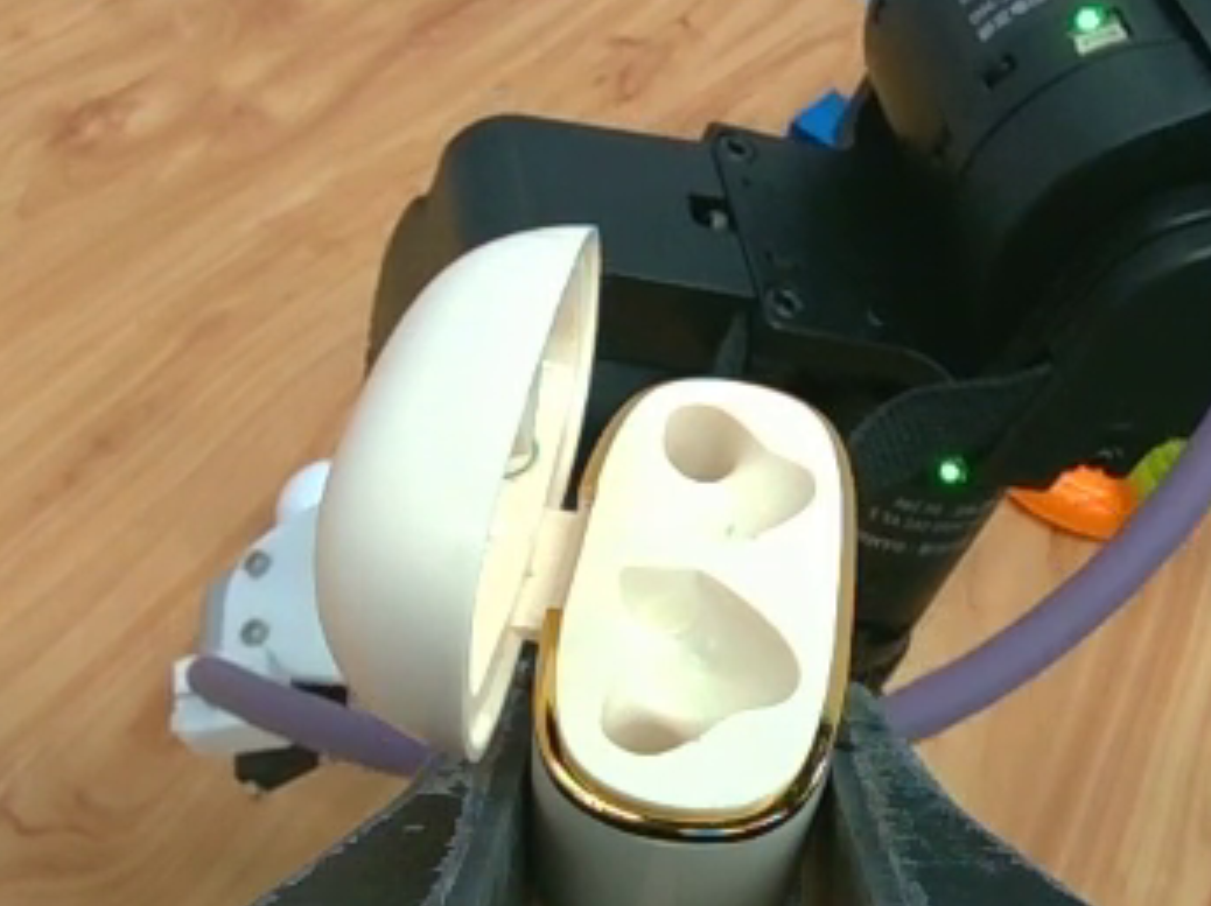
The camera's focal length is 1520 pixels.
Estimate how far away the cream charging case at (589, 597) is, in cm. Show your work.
Physical span ≈ 4.2 cm
Edges: (355, 408), (820, 785)
Span in the image = √((820 − 355)² + (785 − 408)²) = 599 px
Depth = focal length × physical span / span in the image = 1520 × 4.2 / 599 = 10.7 cm
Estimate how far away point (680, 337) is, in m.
0.234
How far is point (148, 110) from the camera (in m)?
0.583
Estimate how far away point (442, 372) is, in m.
0.107
